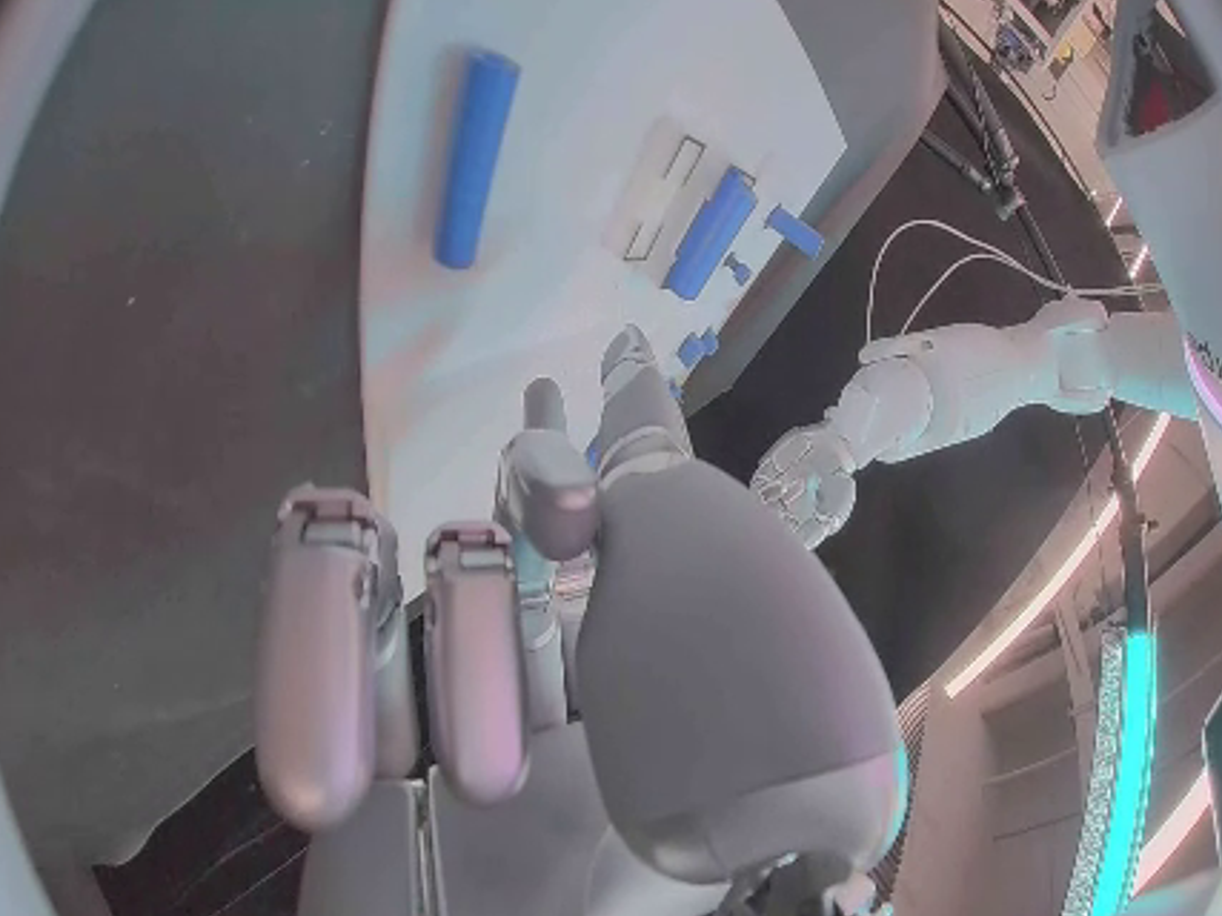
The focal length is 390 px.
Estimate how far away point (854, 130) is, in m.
0.259
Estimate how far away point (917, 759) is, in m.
1.522
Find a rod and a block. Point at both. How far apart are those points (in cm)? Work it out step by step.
Rod: pixel (473, 153), depth ~ 7.9 cm
Block: pixel (711, 233), depth ~ 17.5 cm
Difference in the image plane ~ 8.8 cm
Depth difference = 17.5 - 7.9 = 9.6 cm
Distance = sqrt(difference in the image plane**2 + depth difference**2) = sqrt(8.8**2 + 9.6**2) = 13.0 cm
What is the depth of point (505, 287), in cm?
14.6
